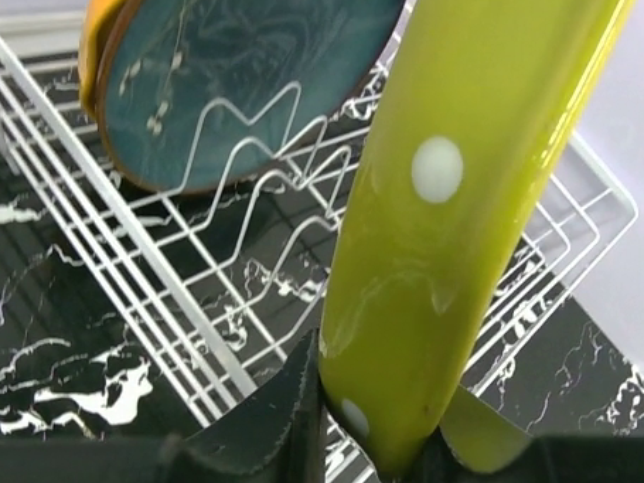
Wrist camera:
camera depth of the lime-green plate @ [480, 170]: 0.069 m.
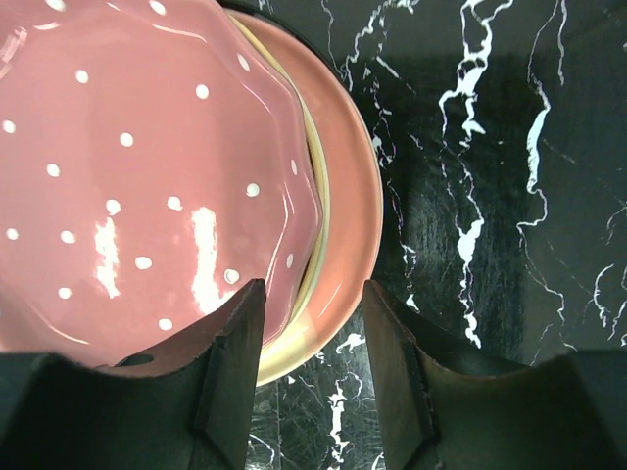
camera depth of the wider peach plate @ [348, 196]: 0.196 m.
